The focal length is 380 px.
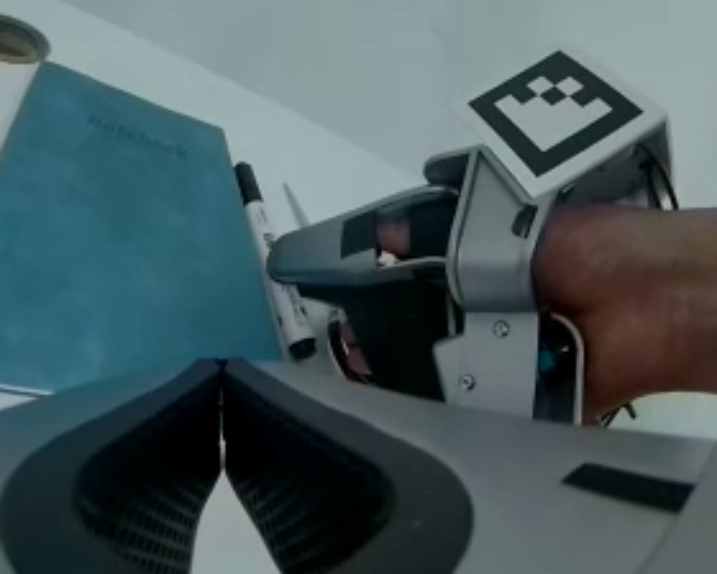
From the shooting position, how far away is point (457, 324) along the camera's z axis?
176 millimetres

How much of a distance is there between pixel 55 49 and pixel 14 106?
0.09 m

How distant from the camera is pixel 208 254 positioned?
0.20 meters

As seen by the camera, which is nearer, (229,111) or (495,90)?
(495,90)

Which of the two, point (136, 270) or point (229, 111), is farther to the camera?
point (229, 111)

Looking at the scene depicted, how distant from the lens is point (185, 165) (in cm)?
21.9

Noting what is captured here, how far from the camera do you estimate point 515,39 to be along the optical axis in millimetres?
746

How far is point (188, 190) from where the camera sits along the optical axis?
0.21m

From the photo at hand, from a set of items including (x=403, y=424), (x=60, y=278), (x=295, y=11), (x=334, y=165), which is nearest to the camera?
(x=403, y=424)

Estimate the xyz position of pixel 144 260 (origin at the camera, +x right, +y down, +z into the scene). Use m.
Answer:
(-0.098, -0.009, 0.163)

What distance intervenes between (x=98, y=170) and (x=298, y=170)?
218 millimetres

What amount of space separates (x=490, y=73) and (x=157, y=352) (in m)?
0.89

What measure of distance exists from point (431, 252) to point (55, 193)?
17.2 cm

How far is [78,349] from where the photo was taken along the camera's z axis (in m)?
0.12

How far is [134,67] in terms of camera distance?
25.0 centimetres

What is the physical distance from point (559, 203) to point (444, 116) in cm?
78.3

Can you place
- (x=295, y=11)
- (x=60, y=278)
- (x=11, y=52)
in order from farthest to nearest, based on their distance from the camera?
(x=295, y=11) > (x=11, y=52) > (x=60, y=278)

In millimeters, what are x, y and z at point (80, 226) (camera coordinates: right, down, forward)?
(-122, -21, 142)

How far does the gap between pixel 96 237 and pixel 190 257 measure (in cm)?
5.1

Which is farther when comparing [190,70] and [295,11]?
[295,11]

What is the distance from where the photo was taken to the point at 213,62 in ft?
1.68

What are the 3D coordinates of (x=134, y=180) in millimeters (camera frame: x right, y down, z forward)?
(-120, -54, 180)

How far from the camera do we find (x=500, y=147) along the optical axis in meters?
0.15
